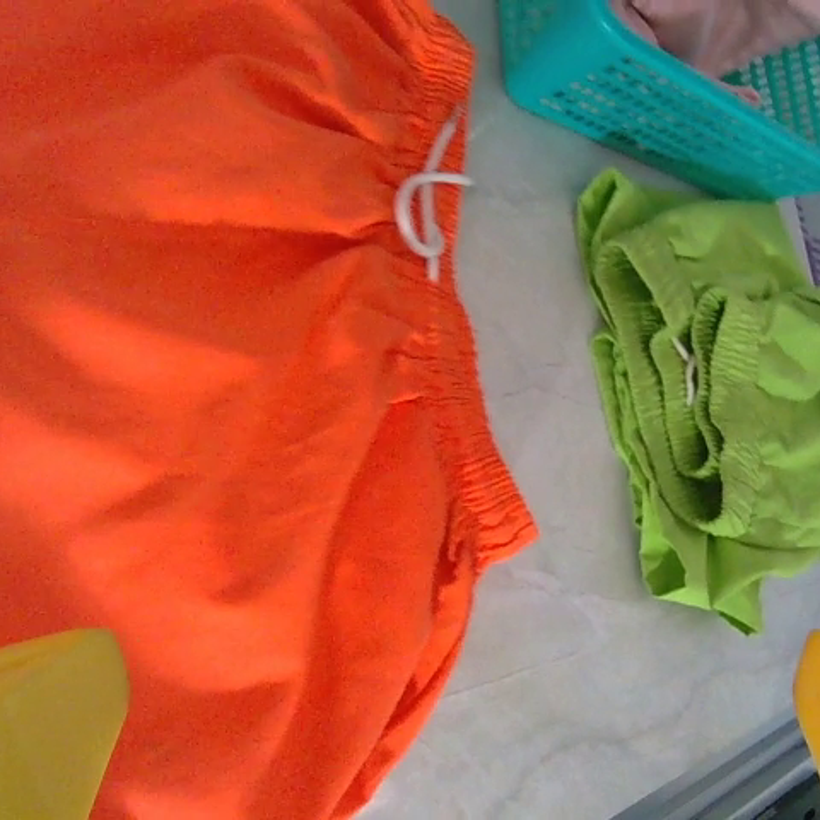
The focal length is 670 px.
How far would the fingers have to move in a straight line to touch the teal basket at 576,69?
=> about 14.8 inches
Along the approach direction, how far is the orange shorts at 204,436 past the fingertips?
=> about 5.9 inches
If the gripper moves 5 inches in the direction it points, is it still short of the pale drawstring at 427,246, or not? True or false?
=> true
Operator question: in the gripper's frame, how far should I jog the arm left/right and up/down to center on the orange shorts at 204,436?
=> left by 3.7 inches and down by 1.7 inches
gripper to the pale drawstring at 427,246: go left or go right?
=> left
